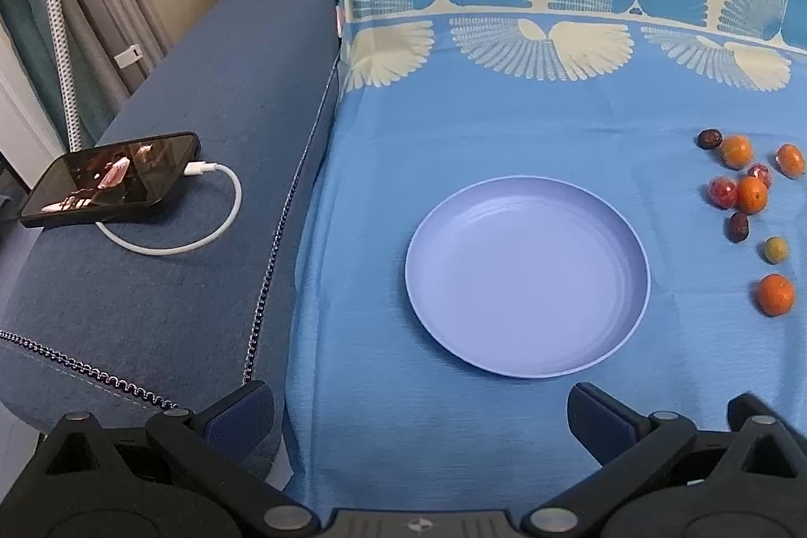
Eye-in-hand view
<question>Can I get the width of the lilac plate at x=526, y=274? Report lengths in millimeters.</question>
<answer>I'd put it at 198 mm.</answer>
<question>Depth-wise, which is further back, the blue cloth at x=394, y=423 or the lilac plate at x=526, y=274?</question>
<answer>The more distant is the lilac plate.</answer>
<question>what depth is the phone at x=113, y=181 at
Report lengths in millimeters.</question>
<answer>260 mm, roughly.</answer>
